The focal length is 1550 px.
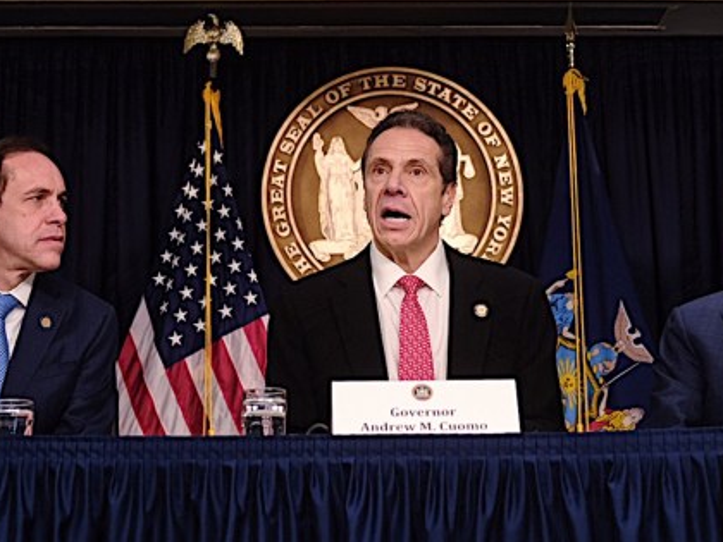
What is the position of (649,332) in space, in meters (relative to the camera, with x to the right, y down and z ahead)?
(1.06, 0.23, 5.67)

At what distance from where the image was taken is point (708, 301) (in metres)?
4.25

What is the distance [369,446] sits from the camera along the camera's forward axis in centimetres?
277

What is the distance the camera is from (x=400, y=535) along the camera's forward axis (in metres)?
2.68

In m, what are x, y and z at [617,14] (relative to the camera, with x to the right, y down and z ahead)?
(0.98, -0.99, 5.92)

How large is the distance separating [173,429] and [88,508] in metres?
2.59

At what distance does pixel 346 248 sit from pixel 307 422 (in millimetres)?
2130

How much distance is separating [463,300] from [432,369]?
0.21 m

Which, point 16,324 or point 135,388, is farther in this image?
point 135,388

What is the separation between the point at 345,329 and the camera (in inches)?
156

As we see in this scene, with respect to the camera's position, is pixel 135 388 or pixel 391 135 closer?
pixel 391 135

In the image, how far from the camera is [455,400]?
2.98 m

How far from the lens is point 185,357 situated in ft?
17.7

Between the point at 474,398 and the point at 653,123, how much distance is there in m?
3.22

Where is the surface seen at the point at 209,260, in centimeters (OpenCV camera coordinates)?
(-54, -4, 549)

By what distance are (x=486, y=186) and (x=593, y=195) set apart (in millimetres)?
468

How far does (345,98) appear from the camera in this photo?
19.6ft

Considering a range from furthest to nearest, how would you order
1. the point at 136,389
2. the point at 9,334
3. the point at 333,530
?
the point at 136,389, the point at 9,334, the point at 333,530

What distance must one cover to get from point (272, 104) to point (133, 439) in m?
3.31

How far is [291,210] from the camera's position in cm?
587

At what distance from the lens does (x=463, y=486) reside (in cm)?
274

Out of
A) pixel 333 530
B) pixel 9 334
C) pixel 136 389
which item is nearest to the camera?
pixel 333 530
